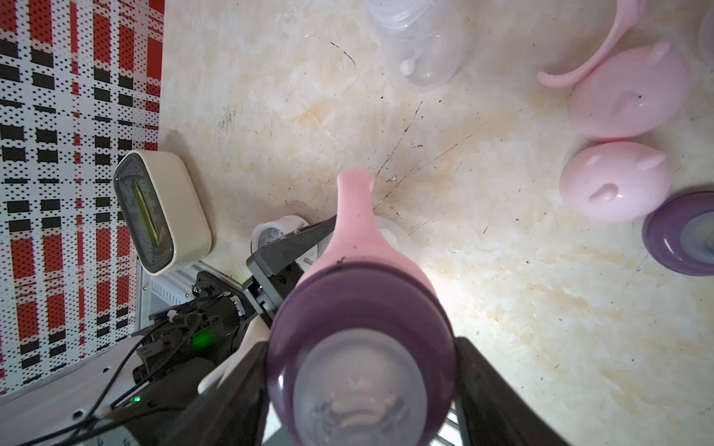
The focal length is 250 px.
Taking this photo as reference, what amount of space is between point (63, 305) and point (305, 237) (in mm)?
632

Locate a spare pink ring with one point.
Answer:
(612, 38)

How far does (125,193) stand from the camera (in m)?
0.441

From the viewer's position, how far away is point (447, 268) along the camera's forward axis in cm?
30.5

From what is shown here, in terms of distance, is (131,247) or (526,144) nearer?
(526,144)

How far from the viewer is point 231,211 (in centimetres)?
44.2

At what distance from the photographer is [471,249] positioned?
0.956ft

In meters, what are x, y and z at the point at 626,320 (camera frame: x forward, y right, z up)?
(0.244, 0.261, -0.093)

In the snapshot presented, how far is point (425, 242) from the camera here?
1.024 ft

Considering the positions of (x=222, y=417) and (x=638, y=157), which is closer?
(x=222, y=417)

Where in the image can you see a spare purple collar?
(683, 235)

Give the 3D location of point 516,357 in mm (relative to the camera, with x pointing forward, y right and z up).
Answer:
(288, 181, -148)

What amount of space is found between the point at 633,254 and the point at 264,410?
330 millimetres

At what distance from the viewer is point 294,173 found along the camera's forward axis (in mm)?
379

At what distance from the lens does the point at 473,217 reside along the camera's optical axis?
287 mm

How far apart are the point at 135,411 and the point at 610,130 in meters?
0.399

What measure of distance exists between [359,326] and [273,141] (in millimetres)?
367

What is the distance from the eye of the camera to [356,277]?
0.086 meters

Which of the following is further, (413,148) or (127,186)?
(127,186)
